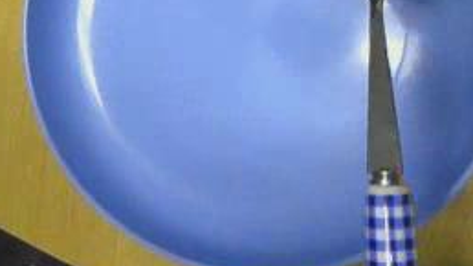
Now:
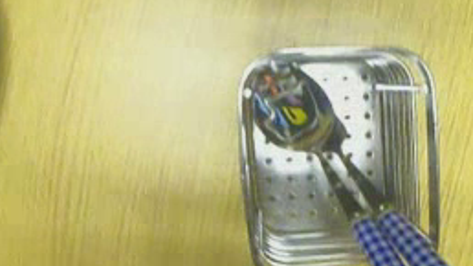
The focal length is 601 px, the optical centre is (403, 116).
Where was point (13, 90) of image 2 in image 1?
out of view
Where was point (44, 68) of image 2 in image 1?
out of view
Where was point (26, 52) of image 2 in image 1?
out of view
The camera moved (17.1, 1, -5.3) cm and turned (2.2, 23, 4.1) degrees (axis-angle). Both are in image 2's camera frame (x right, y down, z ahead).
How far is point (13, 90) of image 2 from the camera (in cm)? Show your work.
Match in image 1: out of view, so can't triangulate
Depth ~ 28.2 cm
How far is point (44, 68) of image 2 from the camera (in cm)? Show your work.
Match in image 1: out of view, so can't triangulate
Depth ~ 28.7 cm
